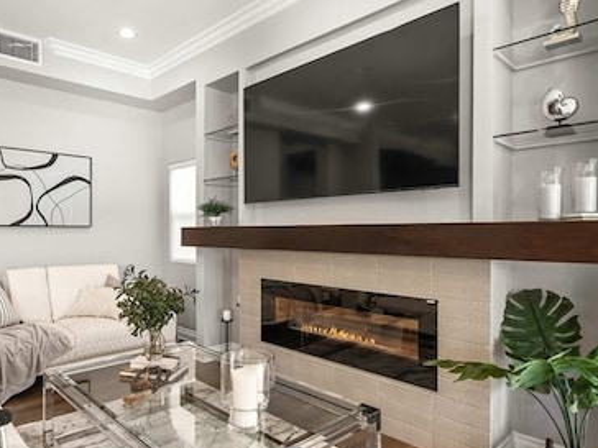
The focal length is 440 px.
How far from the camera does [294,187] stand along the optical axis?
3100 millimetres

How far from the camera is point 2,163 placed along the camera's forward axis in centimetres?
350

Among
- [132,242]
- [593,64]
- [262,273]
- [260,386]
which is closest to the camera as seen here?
[260,386]

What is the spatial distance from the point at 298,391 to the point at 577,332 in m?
1.20

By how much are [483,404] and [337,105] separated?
5.92 feet

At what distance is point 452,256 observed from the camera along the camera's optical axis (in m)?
2.22

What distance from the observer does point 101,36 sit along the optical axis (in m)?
3.48

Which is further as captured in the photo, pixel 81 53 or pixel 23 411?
pixel 81 53

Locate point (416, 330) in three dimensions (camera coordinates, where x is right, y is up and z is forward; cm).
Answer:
(59, -56, 248)

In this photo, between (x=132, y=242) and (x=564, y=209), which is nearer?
(x=564, y=209)

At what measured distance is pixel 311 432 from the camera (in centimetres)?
169

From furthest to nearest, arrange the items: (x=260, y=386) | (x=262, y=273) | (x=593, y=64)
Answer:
(x=262, y=273), (x=593, y=64), (x=260, y=386)

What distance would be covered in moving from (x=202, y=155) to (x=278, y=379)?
227 centimetres

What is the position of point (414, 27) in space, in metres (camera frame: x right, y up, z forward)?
(0.60, 1.06, 2.50)

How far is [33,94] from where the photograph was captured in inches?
146

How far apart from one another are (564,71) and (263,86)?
181 centimetres

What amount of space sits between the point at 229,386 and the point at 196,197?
2.31 m

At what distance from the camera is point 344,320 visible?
280 centimetres

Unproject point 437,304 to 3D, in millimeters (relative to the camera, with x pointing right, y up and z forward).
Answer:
(673, -405, 2381)

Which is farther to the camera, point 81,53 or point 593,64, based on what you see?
point 81,53

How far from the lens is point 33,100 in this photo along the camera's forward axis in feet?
12.2

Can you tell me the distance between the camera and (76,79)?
3692 mm

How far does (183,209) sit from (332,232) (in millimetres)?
2388
